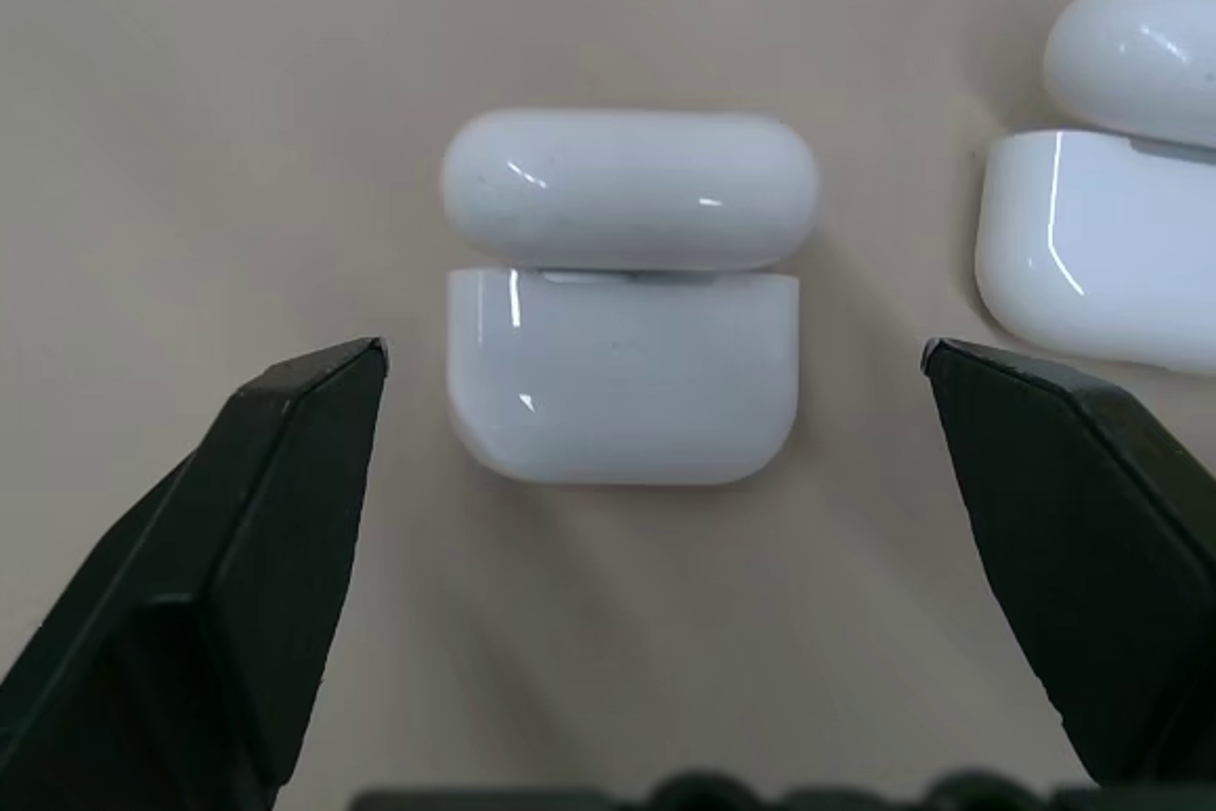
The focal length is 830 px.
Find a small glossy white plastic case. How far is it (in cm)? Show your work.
Position in the image: (613, 357)
Edge pixels: (625, 482), (631, 111)
Span in the image = √((631 - 625)² + (482 - 111)²) = 371 px
Actual span ≈ 4.7 cm
Depth = focal length × actual span / span in the image = 830 × 4.7 / 371 = 10.5 cm
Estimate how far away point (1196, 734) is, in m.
0.061
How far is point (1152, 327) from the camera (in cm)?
10.9
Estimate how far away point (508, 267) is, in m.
0.109
